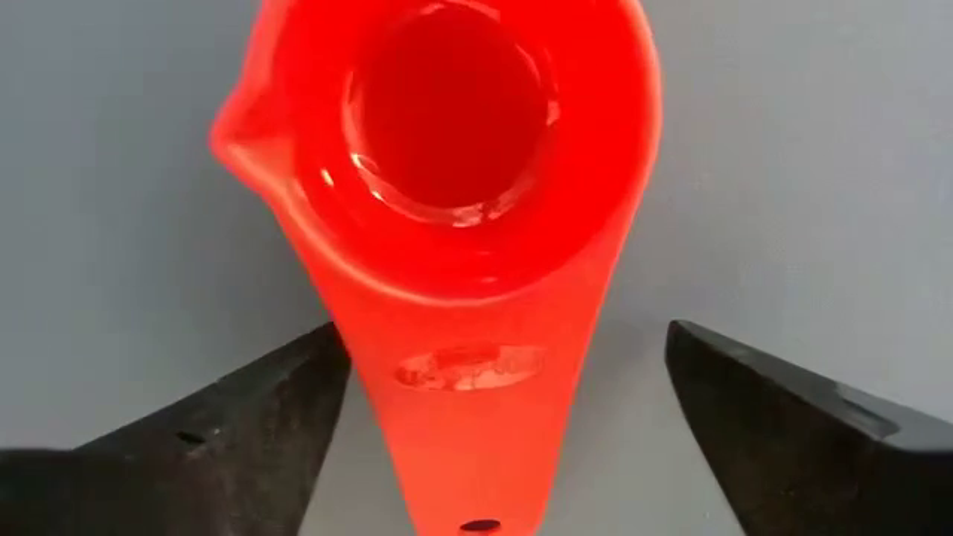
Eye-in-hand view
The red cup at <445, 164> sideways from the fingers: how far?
Something like 0.6 in to the left.
